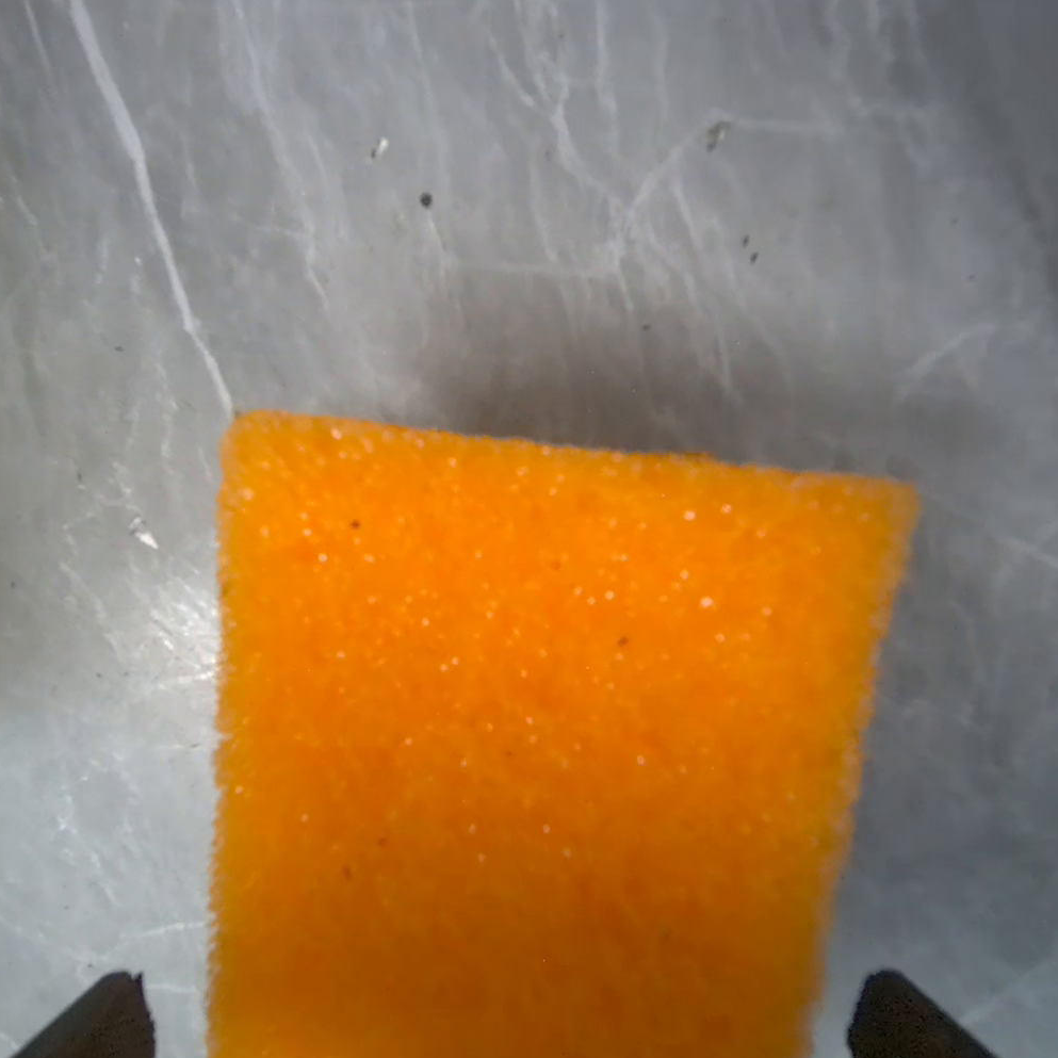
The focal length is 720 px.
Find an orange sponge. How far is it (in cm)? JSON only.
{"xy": [552, 650], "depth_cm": 7.5}
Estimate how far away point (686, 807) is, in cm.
7.5
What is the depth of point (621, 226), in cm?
10.7
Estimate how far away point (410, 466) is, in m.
0.076
